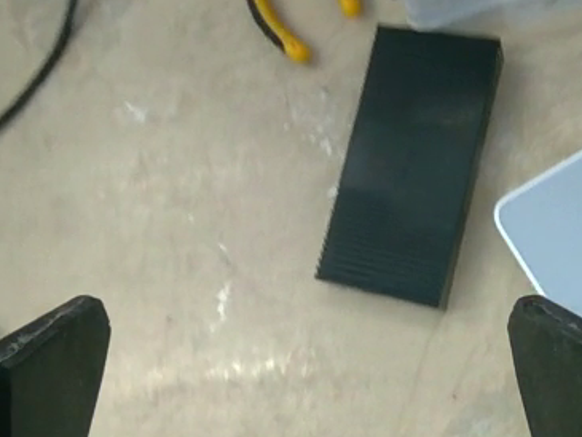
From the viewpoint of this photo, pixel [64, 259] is 0.44m away.
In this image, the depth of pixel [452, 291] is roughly 0.36m.
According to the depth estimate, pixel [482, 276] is 0.35m from the camera.
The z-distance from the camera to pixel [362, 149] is 0.36m.
